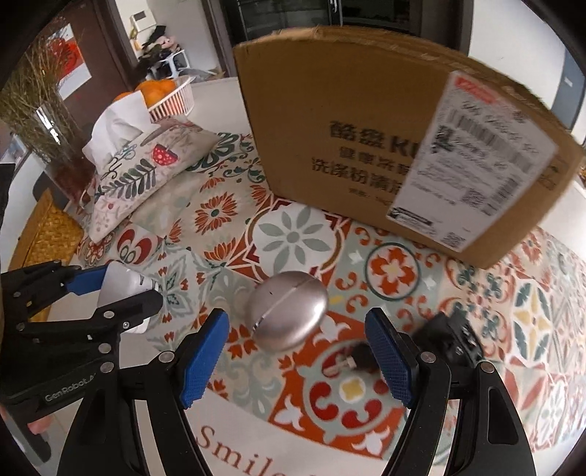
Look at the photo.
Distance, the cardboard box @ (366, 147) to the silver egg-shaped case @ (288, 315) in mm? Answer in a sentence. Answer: The direct distance between the cardboard box @ (366, 147) and the silver egg-shaped case @ (288, 315) works out to 120 millimetres.
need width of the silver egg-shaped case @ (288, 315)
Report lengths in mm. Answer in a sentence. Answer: The real-world width of the silver egg-shaped case @ (288, 315) is close to 61 millimetres.
